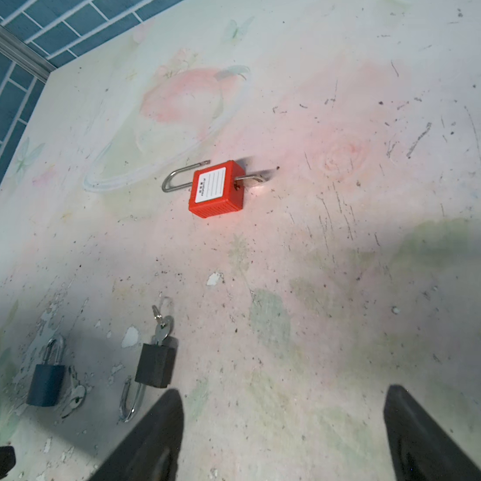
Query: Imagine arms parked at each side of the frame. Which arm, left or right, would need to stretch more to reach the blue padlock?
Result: Right
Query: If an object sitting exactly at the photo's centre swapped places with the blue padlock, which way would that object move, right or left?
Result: Left
